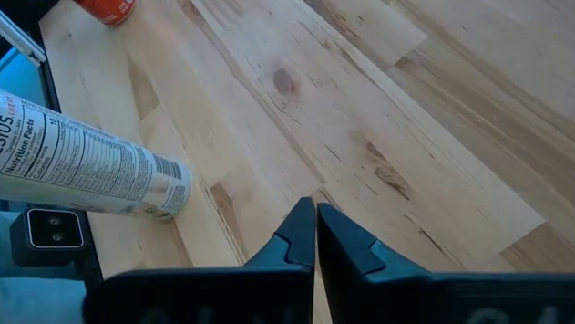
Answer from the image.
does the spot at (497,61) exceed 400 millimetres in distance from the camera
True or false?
False.
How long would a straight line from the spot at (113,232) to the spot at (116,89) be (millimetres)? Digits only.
176
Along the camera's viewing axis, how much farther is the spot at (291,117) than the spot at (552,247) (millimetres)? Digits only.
93
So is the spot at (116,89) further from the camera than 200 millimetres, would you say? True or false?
True.
